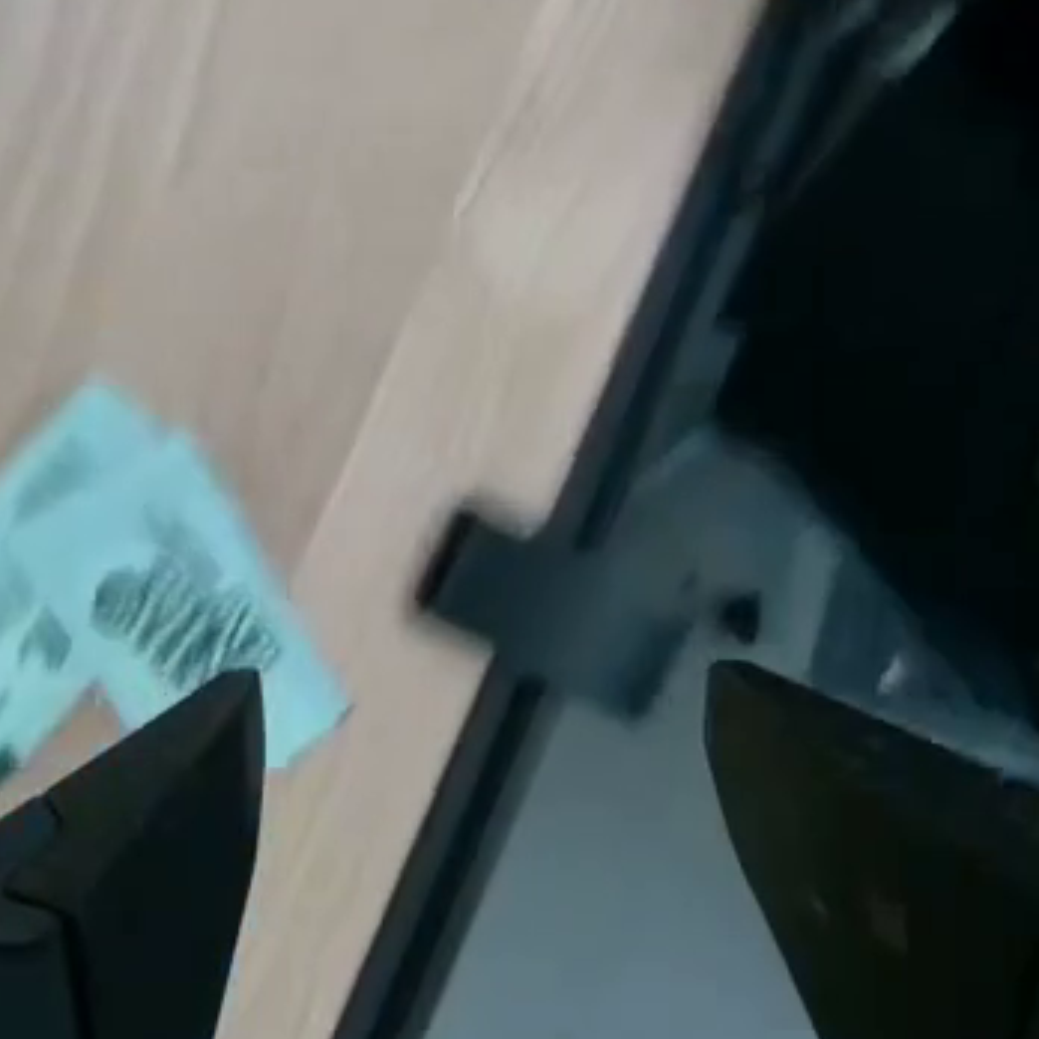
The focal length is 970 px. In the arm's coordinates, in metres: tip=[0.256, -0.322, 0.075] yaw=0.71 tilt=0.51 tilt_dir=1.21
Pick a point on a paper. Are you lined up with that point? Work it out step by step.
Paper: at (138, 556)
Spot straight below the gripper: (253, 582)
Offset right in the image ≈ -0.022 m
Offset up in the image ≈ 0.005 m
Image right, in the arm's axes = (cos(yaw), sin(yaw)) = (cos(0.71), sin(0.71)) = (0.758, 0.652)
Image up, in the arm's axes = (-sin(yaw), cos(yaw)) = (-0.652, 0.758)
Move = offset right × image right + offset up × image up = -0.022 × (0.758, 0.652) + 0.005 × (-0.652, 0.758) = (-0.020, -0.011) m
Target = tip + move = (0.256, -0.322) + (-0.020, -0.011) = (0.236, -0.333) m
Distance to move = √((-0.020)² + (-0.011)²) = 0.023 m
Lined up (within 0.02 m)? 0.023 ≥ 0.02, so no
